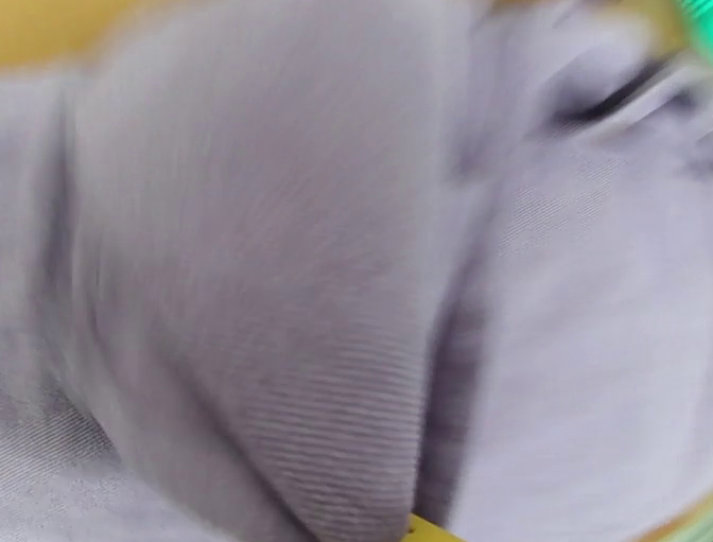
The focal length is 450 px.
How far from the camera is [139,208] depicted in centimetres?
13.3

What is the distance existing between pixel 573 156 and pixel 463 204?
73 millimetres

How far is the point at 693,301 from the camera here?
223mm

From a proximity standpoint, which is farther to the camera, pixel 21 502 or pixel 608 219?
pixel 608 219

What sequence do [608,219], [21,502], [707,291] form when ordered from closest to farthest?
[21,502] → [608,219] → [707,291]

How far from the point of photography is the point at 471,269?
167 millimetres

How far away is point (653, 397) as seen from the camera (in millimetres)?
206

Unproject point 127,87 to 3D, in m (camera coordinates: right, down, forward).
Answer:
(-0.079, -0.065, 0.129)

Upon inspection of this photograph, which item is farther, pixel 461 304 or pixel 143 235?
pixel 461 304

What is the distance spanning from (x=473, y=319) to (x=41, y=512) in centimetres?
18.3

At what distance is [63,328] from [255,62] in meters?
0.113

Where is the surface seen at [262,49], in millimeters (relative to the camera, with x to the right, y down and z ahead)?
(-35, -82, 147)

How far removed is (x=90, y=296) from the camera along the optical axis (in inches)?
4.86

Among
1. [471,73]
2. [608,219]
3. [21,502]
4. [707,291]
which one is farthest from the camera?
[707,291]

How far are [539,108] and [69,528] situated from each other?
0.858 ft

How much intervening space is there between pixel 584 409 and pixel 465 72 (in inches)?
6.45

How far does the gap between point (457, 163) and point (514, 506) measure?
15.1cm

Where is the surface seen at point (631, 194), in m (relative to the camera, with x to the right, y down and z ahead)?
(0.149, -0.043, 0.204)

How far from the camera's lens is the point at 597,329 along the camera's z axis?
7.48 inches

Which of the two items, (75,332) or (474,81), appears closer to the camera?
(75,332)

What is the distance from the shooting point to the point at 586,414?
0.186 metres

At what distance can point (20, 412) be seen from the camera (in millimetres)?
111

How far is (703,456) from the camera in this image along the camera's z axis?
0.772 ft
